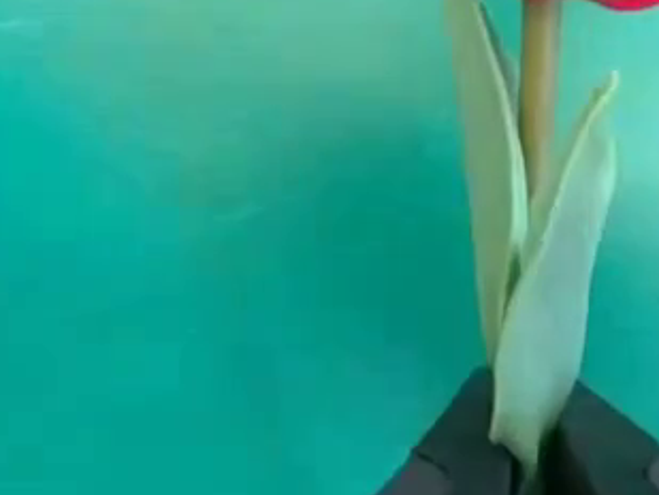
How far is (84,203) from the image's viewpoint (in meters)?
0.16

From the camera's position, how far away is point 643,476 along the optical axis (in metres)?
0.06

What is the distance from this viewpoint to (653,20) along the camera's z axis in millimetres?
130

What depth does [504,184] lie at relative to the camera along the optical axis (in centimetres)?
9.0

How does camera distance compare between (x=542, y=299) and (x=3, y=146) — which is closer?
(x=542, y=299)

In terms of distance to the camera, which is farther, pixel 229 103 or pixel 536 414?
pixel 229 103

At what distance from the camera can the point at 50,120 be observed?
0.16 m

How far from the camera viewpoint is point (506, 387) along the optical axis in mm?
82

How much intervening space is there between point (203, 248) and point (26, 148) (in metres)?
0.04

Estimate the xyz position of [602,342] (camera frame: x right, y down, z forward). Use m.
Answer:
(0.059, 0.020, 0.142)

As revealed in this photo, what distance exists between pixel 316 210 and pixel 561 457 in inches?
3.38

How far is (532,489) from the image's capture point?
3.24 inches

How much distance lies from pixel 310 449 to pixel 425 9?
98mm

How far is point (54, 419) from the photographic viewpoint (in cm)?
16.9

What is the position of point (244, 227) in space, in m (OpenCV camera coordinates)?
(-0.017, -0.004, 0.153)

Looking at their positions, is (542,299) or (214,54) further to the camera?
(214,54)

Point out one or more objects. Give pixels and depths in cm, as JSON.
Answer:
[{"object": "leaf", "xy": [527, 412], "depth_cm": 8.3}]

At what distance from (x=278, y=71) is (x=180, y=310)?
0.182 feet
